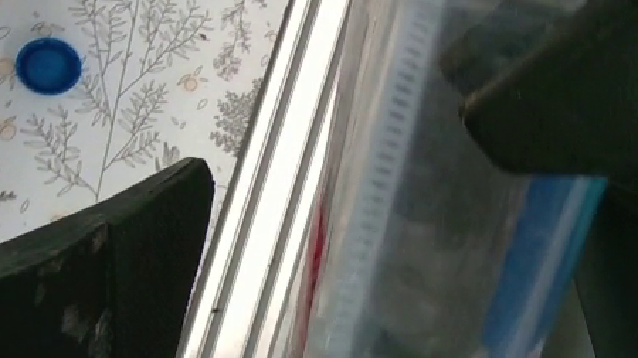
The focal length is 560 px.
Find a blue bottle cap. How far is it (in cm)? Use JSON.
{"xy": [48, 64], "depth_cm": 29.6}
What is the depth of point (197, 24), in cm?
34.6
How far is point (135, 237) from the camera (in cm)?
10.6
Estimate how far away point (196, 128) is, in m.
0.35
